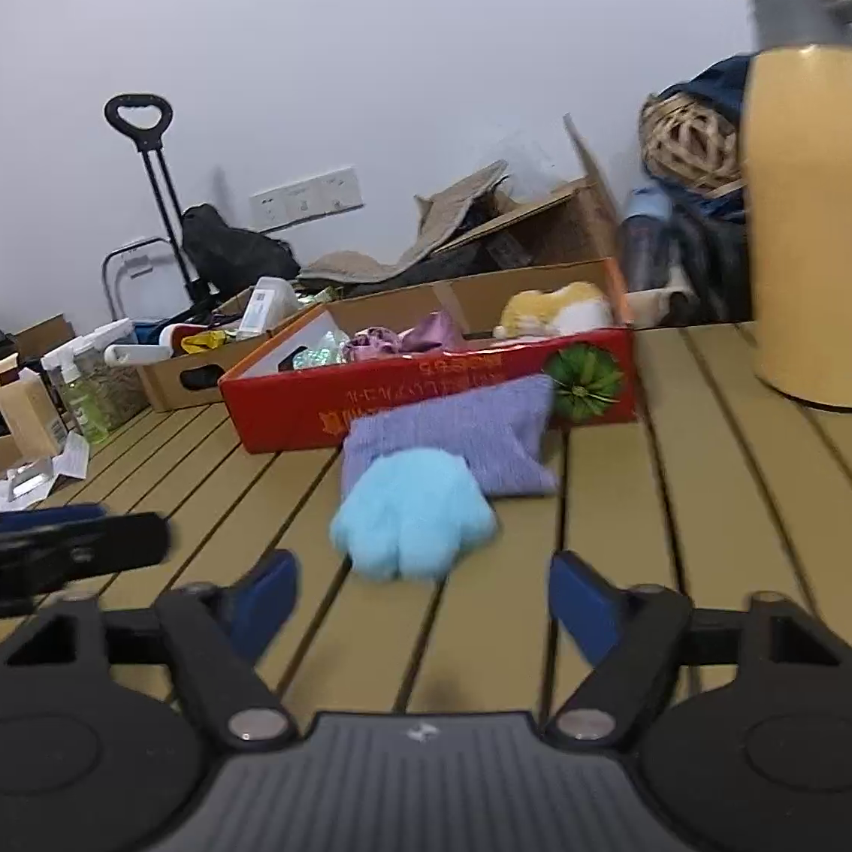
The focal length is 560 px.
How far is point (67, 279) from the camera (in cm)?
130.5
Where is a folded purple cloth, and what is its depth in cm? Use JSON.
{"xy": [462, 433], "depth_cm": 33.5}
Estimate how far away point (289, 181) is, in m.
1.096
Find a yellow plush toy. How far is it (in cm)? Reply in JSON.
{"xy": [563, 308], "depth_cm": 46.9}
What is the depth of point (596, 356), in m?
0.350
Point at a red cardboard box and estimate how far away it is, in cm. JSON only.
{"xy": [424, 392], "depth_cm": 39.3}
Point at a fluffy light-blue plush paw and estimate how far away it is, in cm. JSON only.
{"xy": [413, 516], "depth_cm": 28.9}
